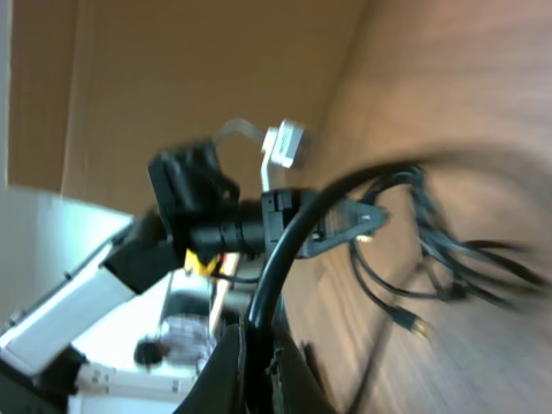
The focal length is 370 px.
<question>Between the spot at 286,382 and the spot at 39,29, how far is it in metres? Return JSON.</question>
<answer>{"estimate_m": 0.993}</answer>
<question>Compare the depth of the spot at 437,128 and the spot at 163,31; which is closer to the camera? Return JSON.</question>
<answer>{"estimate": "spot at 437,128"}</answer>
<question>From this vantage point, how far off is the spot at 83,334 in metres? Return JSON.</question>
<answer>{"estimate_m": 0.406}</answer>
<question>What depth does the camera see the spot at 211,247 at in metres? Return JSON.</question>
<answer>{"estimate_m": 0.377}</answer>
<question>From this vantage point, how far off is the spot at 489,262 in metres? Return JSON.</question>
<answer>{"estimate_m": 0.344}</answer>
